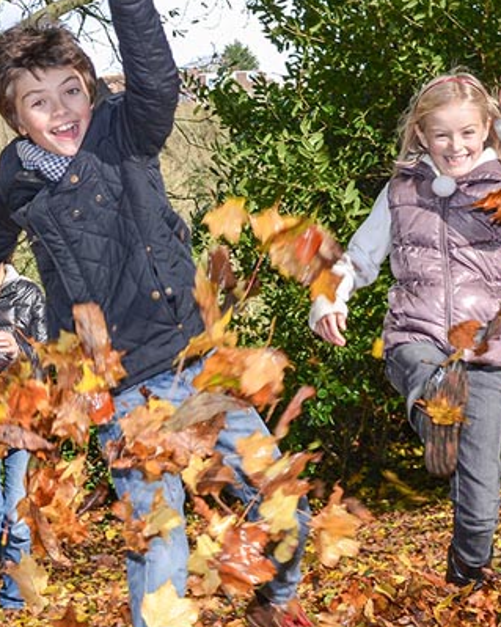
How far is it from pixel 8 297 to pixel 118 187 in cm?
266

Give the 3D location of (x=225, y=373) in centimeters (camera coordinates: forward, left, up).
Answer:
(289, 6, -15)

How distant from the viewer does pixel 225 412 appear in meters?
2.90

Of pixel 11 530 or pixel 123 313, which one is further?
pixel 11 530

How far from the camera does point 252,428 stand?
10.3ft

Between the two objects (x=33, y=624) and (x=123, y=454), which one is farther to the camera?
(x=33, y=624)

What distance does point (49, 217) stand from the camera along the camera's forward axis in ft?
10.2

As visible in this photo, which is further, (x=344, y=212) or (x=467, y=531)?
(x=344, y=212)

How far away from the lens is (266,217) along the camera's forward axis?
310 centimetres

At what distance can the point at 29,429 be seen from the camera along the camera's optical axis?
9.28 ft

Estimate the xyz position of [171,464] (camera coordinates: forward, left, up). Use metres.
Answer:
(2.86, 0.19, -0.37)

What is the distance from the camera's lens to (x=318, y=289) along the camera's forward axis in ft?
11.5

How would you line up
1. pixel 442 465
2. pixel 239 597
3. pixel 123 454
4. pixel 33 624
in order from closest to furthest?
pixel 123 454 < pixel 442 465 < pixel 239 597 < pixel 33 624

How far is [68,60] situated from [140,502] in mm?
1234

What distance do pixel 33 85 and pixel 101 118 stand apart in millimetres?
214

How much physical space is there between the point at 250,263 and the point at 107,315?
15.0ft

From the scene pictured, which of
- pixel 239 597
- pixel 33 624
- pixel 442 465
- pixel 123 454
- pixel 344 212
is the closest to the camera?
pixel 123 454

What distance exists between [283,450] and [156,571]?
5.47 metres

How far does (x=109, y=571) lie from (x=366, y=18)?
3.88 metres

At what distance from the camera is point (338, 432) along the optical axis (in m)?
8.25

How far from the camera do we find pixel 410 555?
6.13 m

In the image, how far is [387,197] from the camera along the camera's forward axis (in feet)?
13.0

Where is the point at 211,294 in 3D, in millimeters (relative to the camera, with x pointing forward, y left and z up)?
(3020, 101, 49)
